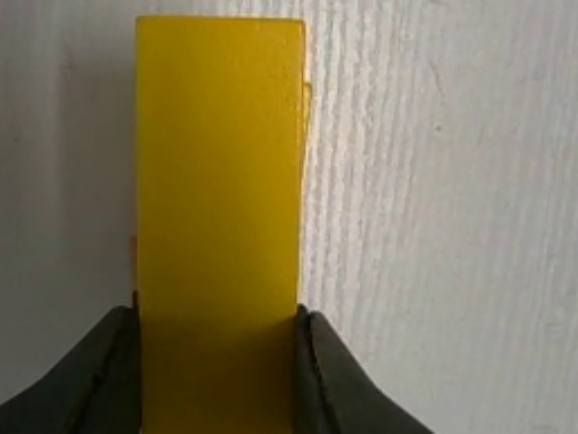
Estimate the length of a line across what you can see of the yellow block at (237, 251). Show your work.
Actual span ≈ 2.4 cm
Endpoints: (138, 251), (297, 251)
Span in pixels = 297 − 138 = 159 px
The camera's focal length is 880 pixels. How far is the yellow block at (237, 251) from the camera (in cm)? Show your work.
Depth = focal length × actual span ÷ span in pixels = 880 × 2.4 ÷ 159 = 13.3 cm
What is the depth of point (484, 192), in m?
0.21
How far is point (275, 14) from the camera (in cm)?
19.6
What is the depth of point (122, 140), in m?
0.20
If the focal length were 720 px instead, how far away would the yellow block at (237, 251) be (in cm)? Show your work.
Depth = focal length × actual span ÷ span in pixels = 720 × 2.4 ÷ 159 = 10.9 cm
